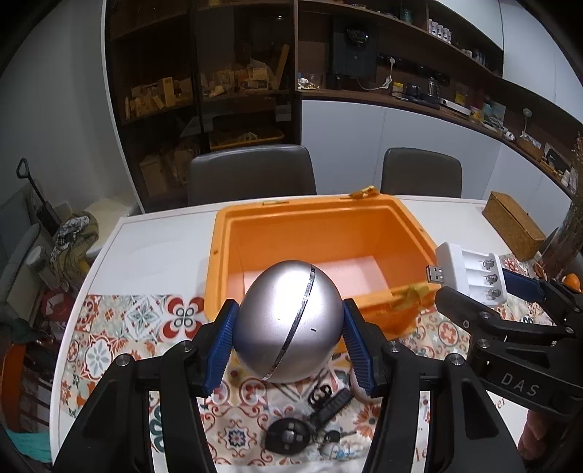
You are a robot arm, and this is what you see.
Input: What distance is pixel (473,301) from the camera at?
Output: approximately 9.7 centimetres
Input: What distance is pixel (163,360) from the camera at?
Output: approximately 6.6 centimetres
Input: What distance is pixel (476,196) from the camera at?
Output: approximately 129.3 centimetres
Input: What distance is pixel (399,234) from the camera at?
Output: approximately 32.5 centimetres
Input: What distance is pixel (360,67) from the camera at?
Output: approximately 92.3 centimetres
